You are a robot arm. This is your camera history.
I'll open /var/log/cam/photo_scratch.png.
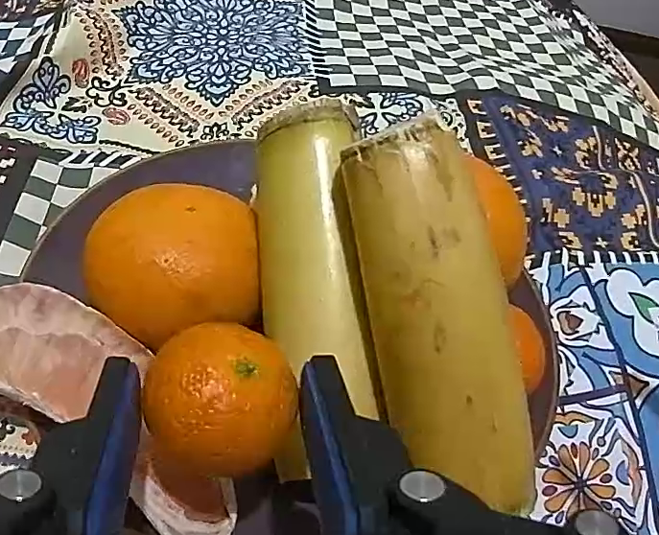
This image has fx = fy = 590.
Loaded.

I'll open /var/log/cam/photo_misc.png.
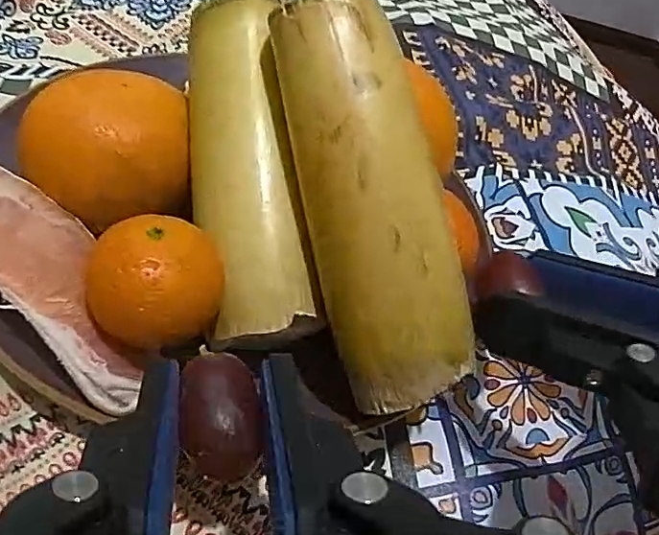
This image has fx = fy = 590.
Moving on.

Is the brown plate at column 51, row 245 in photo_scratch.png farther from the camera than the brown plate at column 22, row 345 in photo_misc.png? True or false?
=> True
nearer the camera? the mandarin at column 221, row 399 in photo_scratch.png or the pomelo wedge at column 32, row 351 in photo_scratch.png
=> The mandarin
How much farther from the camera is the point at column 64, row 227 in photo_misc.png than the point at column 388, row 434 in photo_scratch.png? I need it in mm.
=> 54 mm
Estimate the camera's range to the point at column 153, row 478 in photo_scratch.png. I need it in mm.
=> Approx. 136 mm
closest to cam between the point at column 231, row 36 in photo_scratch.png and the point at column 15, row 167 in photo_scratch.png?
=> The point at column 15, row 167 in photo_scratch.png
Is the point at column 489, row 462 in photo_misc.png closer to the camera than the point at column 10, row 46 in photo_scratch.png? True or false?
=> True
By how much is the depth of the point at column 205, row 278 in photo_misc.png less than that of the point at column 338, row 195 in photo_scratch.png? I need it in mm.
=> 26 mm
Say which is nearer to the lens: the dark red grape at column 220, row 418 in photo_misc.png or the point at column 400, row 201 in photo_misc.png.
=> The dark red grape at column 220, row 418 in photo_misc.png
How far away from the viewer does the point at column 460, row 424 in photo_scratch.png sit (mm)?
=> Approx. 133 mm
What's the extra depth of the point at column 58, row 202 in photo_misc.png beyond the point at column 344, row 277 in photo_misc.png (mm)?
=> Approx. 24 mm
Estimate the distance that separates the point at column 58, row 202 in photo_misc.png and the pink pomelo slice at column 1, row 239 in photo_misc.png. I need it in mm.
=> Approx. 28 mm
